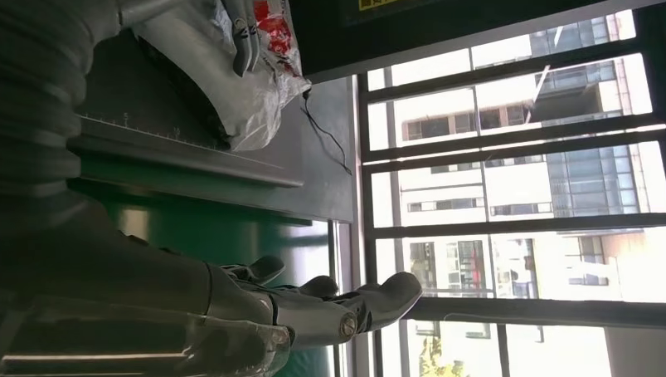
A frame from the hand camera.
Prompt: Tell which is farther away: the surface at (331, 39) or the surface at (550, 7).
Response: The surface at (331, 39).

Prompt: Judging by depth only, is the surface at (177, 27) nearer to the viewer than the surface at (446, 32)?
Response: Yes.

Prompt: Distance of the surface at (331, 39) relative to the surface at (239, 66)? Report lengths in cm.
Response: 23.8cm.

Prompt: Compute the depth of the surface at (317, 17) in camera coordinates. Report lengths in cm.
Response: 51.5cm.

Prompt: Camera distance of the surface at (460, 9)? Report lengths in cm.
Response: 45.4cm.

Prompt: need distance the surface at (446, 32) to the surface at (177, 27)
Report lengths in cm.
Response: 32.7cm.

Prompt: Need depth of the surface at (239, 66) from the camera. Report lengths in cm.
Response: 30.4cm.

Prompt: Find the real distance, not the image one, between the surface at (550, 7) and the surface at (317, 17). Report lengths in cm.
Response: 29.3cm.

